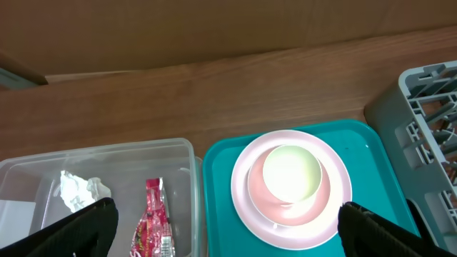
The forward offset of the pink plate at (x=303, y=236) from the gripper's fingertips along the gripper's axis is 16.7cm.
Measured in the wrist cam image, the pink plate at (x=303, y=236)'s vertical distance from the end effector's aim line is 22.2cm down.
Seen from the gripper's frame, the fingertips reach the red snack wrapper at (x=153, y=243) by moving 11.8cm to the left, 24.4cm down and 17.2cm forward.
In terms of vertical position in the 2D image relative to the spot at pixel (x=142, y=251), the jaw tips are further up.
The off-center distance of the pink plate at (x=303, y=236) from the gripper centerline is 11.1cm to the right.
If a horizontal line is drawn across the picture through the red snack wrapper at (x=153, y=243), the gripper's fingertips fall above it.
